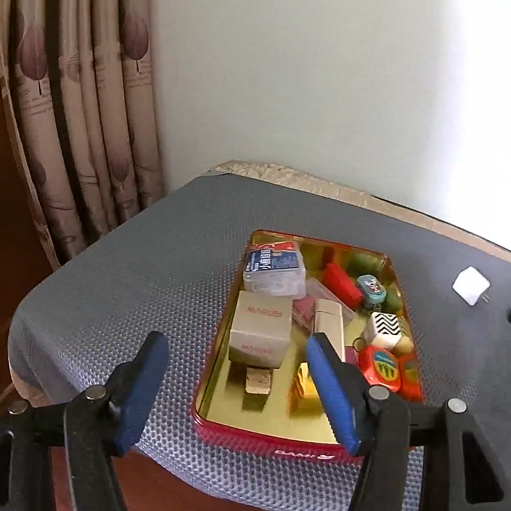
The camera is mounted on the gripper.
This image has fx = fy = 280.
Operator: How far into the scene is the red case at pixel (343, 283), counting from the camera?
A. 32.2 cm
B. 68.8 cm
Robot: A
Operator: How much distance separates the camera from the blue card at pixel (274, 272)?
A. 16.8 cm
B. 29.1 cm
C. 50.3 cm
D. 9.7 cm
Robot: B
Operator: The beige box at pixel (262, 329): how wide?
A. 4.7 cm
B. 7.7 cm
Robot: A
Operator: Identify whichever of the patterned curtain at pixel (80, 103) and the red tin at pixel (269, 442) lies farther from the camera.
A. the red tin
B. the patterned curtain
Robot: B
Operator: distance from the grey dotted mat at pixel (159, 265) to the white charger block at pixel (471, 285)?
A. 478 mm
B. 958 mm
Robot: A
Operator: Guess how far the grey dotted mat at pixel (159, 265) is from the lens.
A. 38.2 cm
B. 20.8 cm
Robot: A
